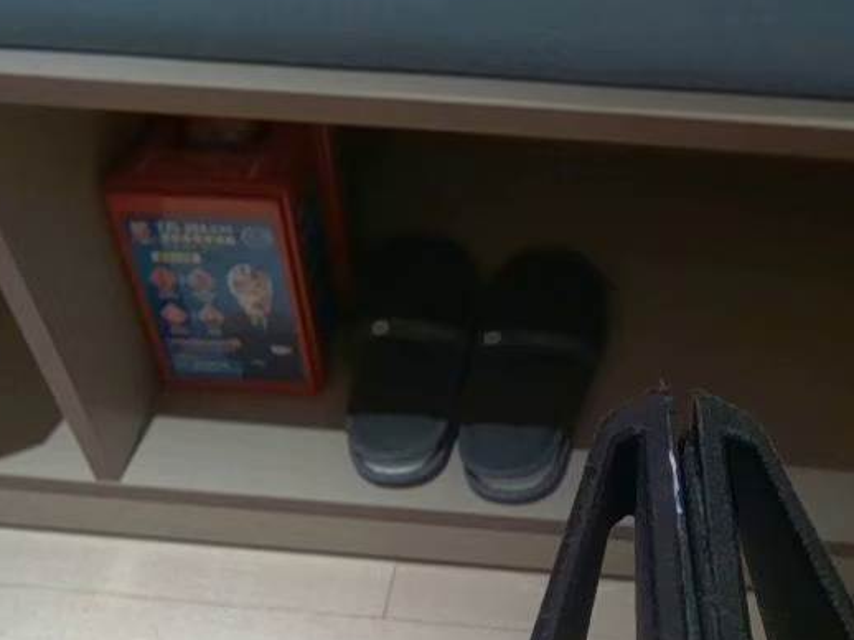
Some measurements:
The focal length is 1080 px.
Side to side, the width of the slipper near [548, 294] is about 10 cm.
Measured from the camera, the red box near [225, 187] is 77 cm away.
